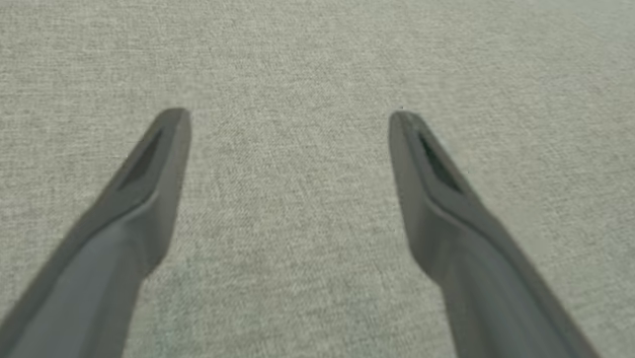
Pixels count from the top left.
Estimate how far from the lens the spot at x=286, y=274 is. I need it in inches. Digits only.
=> 5.6
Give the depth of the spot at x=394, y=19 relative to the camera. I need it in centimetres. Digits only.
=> 26.0
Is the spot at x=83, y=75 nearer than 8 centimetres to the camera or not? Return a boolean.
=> false
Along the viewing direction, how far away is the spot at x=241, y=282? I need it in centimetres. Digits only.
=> 13.8
